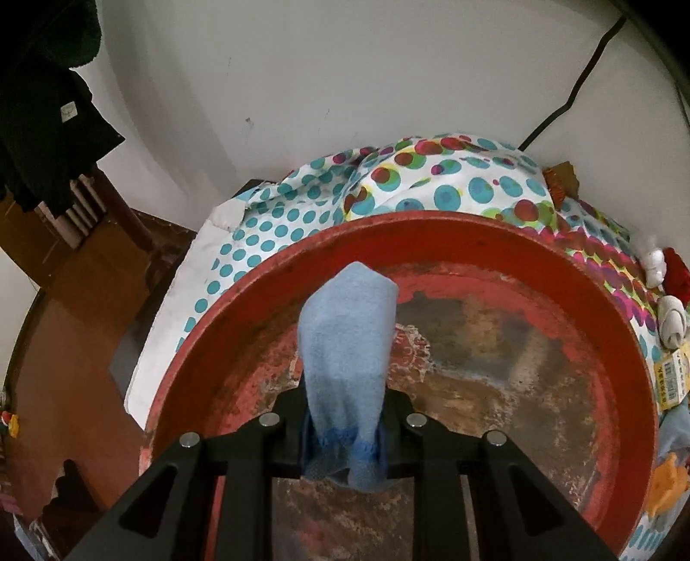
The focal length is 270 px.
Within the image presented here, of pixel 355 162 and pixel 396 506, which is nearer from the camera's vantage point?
pixel 396 506

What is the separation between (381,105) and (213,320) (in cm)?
33.2

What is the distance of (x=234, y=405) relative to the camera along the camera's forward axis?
0.461 ft

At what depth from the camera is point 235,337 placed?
0.146m

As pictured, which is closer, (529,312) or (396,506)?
(396,506)

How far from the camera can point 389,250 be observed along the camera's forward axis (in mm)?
168

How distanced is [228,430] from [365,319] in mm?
109

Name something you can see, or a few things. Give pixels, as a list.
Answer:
- round red metal tray [604,311]
- light blue cloth sock [347,370]

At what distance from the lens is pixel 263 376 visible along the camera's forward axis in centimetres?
15.0

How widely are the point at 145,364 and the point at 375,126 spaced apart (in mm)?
491

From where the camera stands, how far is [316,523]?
10.5 cm

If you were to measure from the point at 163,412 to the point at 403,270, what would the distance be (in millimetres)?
172

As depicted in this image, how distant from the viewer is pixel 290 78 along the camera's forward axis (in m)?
0.290

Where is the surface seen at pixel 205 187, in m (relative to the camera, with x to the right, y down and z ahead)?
(-0.396, -0.324, 0.659)

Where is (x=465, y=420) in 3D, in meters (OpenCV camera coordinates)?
(0.071, 0.069, 0.127)

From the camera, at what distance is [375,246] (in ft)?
0.536

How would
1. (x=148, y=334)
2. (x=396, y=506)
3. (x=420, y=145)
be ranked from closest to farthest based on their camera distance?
(x=396, y=506)
(x=420, y=145)
(x=148, y=334)

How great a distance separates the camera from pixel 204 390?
133mm
